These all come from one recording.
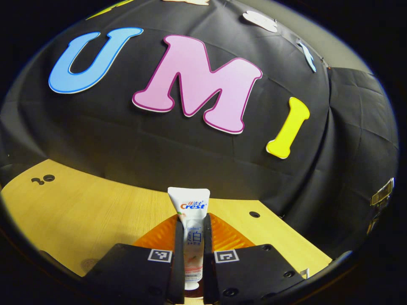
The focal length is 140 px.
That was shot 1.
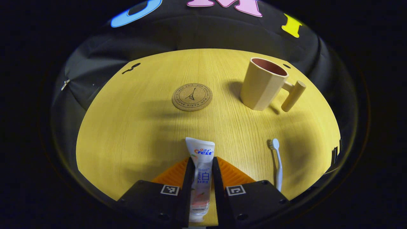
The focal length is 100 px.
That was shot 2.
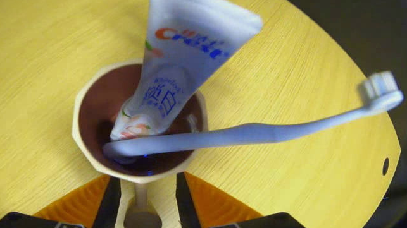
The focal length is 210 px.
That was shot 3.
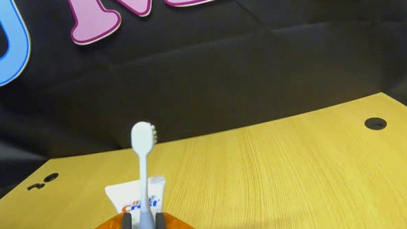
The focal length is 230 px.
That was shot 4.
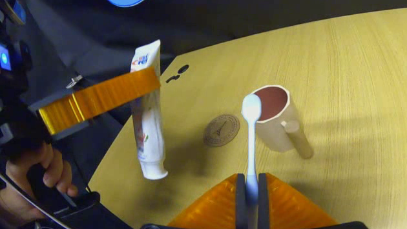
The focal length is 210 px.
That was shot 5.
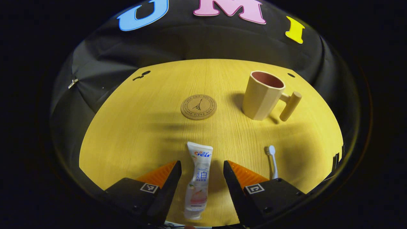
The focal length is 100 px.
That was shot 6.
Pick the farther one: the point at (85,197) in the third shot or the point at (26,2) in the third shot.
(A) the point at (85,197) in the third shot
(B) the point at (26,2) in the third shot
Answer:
(B) the point at (26,2) in the third shot
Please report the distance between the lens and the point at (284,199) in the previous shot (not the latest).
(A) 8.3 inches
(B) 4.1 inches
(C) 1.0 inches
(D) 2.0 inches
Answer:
(B) 4.1 inches
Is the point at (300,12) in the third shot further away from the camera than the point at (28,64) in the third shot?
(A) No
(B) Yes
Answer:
(B) Yes
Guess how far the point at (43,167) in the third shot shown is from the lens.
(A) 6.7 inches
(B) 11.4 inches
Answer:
(A) 6.7 inches
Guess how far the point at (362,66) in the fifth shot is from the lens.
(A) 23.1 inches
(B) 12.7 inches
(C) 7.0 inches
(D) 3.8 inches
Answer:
(B) 12.7 inches
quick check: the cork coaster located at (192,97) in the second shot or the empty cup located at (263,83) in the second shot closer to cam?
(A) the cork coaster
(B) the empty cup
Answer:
(B) the empty cup
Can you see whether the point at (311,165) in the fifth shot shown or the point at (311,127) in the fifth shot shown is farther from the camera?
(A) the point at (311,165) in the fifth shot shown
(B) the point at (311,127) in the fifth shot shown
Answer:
(B) the point at (311,127) in the fifth shot shown
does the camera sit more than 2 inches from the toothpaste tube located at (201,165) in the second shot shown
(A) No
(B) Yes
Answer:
(B) Yes
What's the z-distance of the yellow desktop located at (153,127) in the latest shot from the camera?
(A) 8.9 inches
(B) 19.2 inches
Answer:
(A) 8.9 inches
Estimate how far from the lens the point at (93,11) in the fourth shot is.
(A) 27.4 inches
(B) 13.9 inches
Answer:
(B) 13.9 inches
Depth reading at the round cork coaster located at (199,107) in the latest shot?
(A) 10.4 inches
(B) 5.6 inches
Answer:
(A) 10.4 inches
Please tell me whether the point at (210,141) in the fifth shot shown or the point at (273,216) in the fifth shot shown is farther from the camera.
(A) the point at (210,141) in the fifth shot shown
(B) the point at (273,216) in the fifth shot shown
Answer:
(A) the point at (210,141) in the fifth shot shown
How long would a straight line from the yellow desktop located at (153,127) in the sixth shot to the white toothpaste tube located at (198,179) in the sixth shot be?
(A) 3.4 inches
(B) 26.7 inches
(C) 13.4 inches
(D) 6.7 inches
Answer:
(D) 6.7 inches
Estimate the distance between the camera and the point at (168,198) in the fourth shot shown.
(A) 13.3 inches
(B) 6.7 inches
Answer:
(A) 13.3 inches
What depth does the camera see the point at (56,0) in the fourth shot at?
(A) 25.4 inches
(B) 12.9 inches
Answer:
(B) 12.9 inches
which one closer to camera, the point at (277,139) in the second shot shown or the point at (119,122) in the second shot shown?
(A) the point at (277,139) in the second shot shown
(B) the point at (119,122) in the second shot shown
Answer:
(A) the point at (277,139) in the second shot shown
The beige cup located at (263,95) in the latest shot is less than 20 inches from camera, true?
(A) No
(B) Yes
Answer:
(B) Yes
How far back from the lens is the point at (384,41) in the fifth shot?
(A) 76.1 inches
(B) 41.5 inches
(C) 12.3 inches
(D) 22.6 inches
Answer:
(C) 12.3 inches
